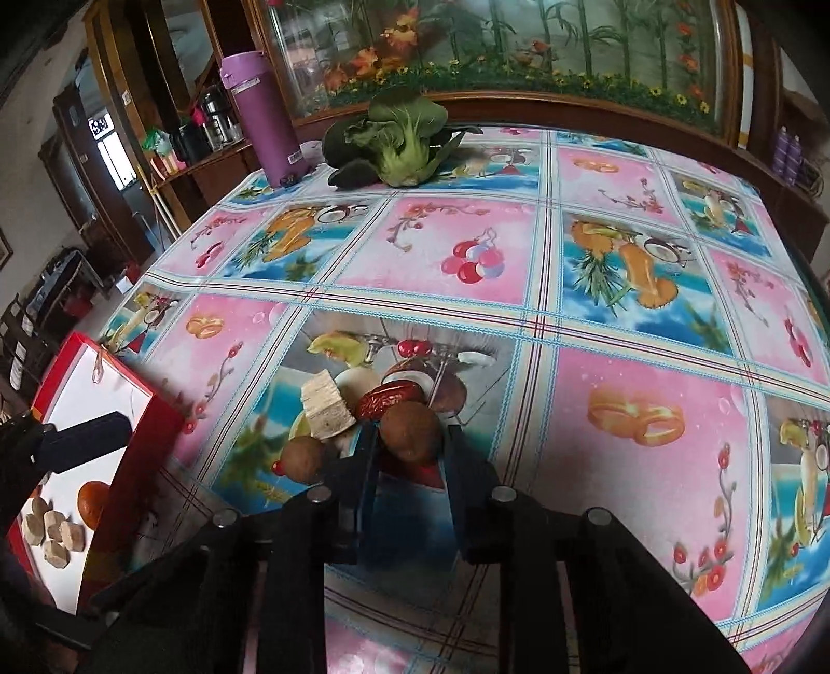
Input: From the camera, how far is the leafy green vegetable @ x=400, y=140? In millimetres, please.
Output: Somewhere near 250 millimetres.
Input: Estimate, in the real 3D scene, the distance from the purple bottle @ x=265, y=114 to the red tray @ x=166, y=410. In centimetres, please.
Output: 38.3 centimetres
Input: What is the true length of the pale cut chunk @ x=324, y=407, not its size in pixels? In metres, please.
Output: around 0.026 metres
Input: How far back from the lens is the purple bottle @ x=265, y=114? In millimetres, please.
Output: The depth is 303 millimetres.
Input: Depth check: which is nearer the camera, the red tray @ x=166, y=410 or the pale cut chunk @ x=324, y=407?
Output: The pale cut chunk, by the look of it.
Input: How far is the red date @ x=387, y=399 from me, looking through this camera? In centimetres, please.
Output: Roughly 13.1 centimetres.
